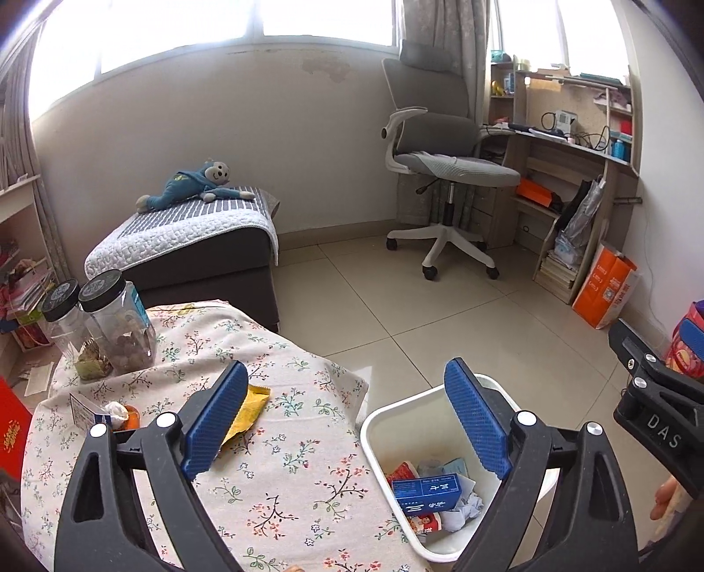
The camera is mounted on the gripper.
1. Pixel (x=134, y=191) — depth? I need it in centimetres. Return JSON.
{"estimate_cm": 88.6}
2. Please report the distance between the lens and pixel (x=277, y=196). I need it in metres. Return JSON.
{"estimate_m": 1.205}
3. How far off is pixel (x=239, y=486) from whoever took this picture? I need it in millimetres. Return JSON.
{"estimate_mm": 228}
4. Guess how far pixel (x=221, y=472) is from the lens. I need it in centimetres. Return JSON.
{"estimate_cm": 23.9}
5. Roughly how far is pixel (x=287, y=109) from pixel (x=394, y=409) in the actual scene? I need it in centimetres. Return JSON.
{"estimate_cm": 122.2}
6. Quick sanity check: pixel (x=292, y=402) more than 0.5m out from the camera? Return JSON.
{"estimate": false}
